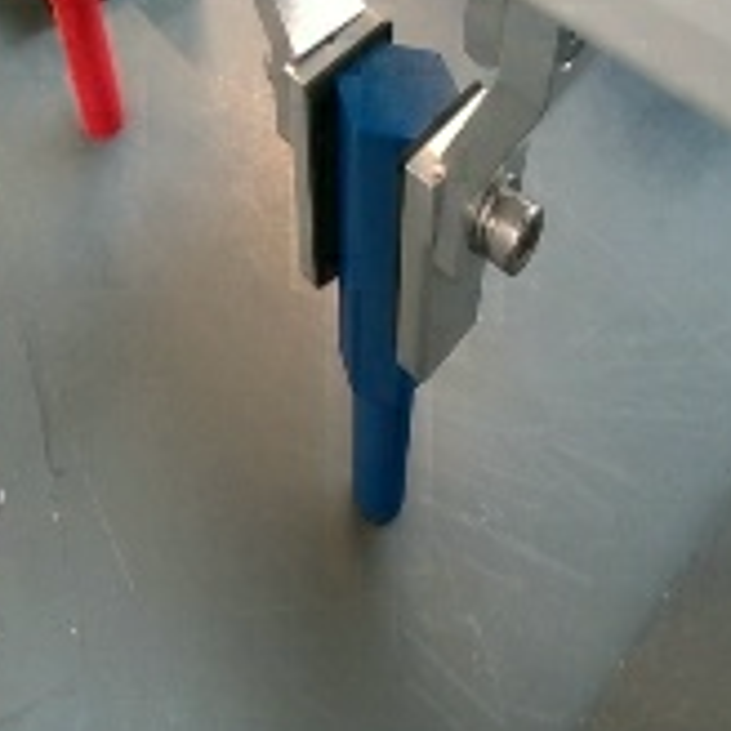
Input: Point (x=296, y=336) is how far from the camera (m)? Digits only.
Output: 0.225
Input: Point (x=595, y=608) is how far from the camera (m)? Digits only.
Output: 0.191
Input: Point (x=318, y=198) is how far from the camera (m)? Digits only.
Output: 0.139
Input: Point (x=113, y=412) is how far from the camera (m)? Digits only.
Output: 0.208
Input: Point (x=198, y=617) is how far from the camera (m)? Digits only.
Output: 0.182
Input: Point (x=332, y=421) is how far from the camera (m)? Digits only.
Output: 0.212
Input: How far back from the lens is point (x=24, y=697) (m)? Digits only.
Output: 0.169
